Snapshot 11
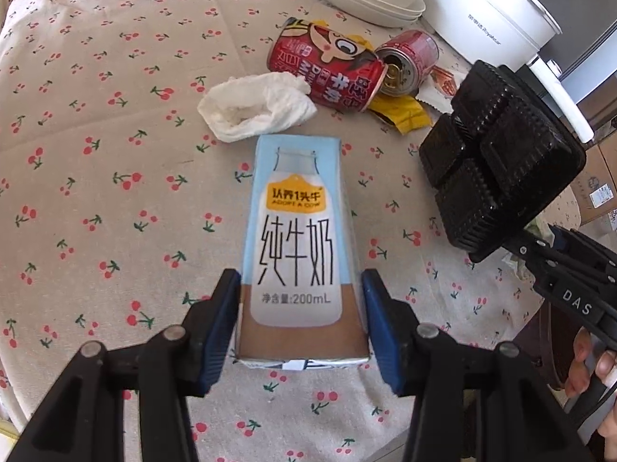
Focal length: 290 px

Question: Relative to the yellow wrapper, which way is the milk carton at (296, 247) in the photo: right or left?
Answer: left

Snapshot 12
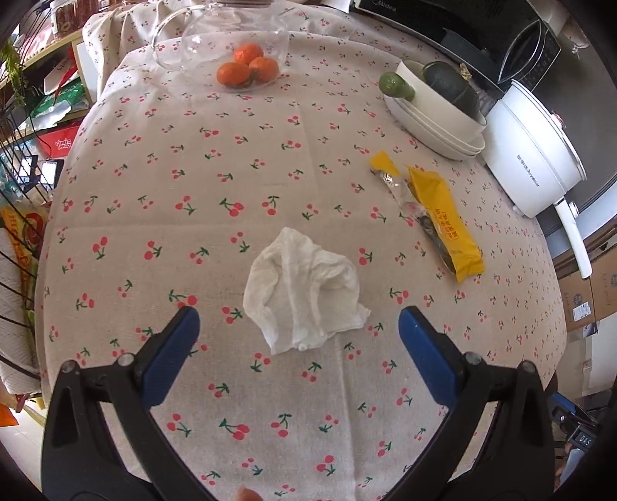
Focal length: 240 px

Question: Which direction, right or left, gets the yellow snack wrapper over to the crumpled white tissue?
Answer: left

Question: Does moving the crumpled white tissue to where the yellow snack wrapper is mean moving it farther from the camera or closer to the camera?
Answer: farther

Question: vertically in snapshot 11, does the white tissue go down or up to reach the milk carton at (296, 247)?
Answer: down

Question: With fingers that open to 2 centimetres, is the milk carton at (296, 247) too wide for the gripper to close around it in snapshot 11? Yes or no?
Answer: Yes.

